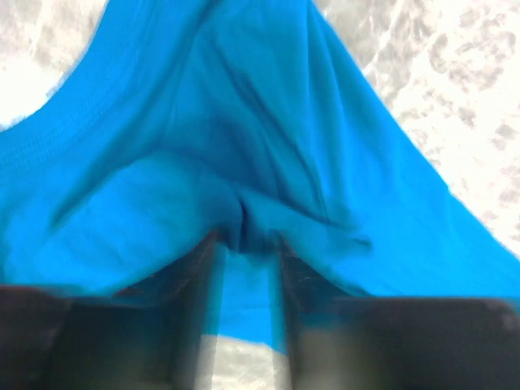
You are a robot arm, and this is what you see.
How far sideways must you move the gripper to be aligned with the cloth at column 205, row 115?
0.027 meters left
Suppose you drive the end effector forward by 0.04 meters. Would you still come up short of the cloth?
Yes
